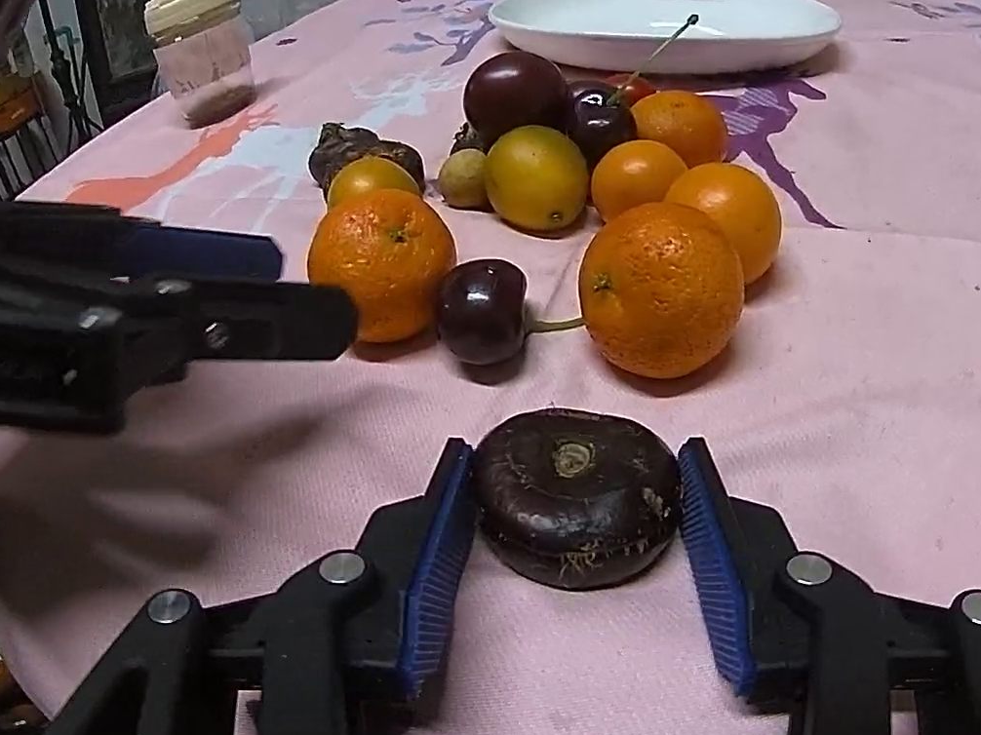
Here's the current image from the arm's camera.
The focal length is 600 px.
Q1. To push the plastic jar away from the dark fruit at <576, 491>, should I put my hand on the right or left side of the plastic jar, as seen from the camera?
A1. Right.

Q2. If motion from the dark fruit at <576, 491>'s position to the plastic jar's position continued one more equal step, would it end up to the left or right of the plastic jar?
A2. Left.

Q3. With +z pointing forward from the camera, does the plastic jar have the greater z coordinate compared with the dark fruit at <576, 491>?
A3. Yes.

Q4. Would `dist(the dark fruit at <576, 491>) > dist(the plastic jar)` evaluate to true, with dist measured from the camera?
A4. No.

